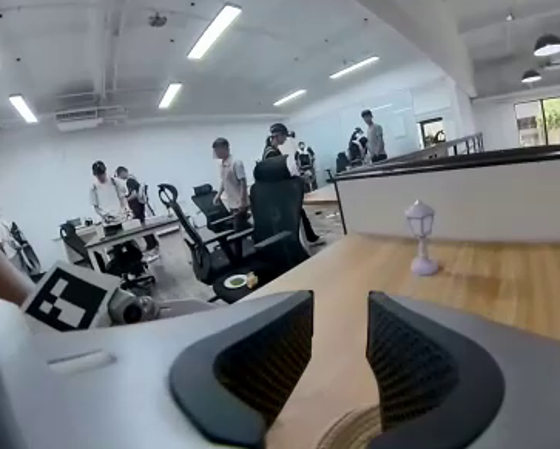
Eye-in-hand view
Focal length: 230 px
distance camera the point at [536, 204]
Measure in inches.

15.7 in.

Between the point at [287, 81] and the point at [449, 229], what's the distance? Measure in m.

Close to 7.091 m.

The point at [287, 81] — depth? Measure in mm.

Roughly 6242 mm.

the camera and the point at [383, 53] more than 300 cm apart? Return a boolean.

true

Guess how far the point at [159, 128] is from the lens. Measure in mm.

Maybe 5555 mm.

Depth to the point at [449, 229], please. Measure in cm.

It's roughly 63.2 cm from the lens.

